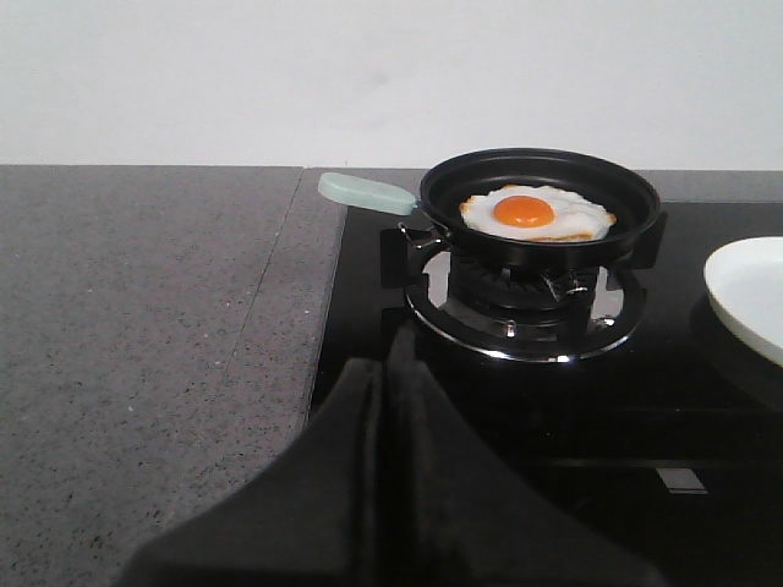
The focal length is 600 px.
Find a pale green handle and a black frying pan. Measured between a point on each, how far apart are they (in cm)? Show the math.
Pale green handle: at (365, 192), depth ≈ 36.8 cm
Black frying pan: at (538, 254), depth ≈ 36.5 cm
Gap across the image ≈ 11.2 cm
Depth gap = 36.8 − 36.5 = 0.3 cm
Total distance = √(gap across the image² + depth gap²) = √(11.2² + 0.3²) = 11.2 cm
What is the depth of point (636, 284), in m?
0.46
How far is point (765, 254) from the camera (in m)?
0.48
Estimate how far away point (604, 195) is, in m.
0.46
